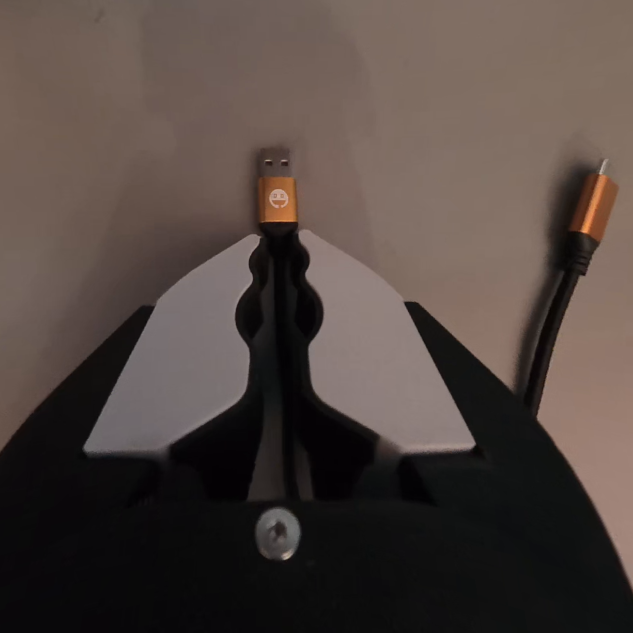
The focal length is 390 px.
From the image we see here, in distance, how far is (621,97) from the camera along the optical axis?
139 mm

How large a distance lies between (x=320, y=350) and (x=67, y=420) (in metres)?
0.049

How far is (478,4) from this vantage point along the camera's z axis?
0.468 feet

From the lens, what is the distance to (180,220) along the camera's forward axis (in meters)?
0.147

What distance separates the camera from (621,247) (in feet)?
0.453

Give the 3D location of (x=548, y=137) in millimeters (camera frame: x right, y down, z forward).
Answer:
(83, -66, 140)

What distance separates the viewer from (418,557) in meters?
0.054

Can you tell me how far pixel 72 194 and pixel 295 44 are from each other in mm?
113

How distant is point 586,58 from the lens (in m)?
0.140

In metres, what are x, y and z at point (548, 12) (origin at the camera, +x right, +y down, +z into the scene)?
(0.088, -0.117, 0.141)

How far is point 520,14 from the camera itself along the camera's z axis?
14.2 cm

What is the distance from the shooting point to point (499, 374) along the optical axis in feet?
0.458

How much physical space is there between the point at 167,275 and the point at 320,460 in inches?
3.87

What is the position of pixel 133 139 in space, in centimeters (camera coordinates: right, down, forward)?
(-7.8, -7.5, 15.0)

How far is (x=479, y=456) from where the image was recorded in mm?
70

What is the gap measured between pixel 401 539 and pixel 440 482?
0.013 meters
